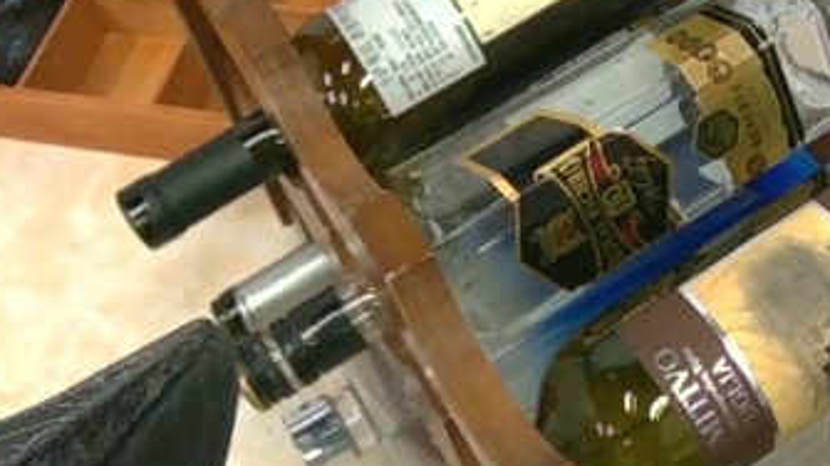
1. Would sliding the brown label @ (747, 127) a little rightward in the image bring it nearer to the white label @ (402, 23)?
no
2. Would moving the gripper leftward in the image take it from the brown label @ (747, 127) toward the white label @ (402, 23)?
yes
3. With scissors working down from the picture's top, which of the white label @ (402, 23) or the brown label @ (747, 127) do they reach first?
the white label
